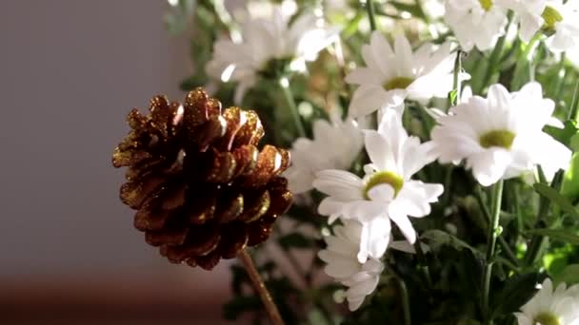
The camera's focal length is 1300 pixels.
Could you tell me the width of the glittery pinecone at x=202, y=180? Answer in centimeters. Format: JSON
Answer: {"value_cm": 5.7}
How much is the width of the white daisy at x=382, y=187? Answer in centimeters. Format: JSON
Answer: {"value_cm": 4.8}
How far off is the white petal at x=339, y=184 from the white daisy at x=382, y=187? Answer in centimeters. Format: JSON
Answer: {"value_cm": 2.8}
